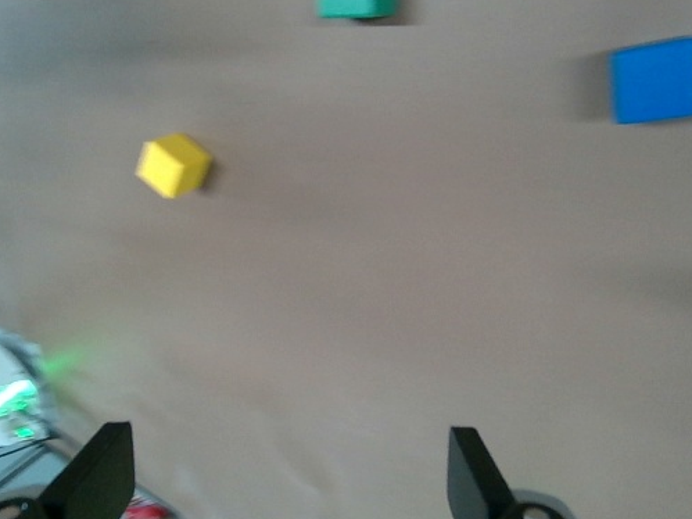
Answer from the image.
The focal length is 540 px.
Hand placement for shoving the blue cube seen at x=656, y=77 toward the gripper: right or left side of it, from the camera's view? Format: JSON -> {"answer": "right"}
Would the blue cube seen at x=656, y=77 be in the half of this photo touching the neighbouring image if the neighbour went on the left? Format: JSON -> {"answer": "no"}
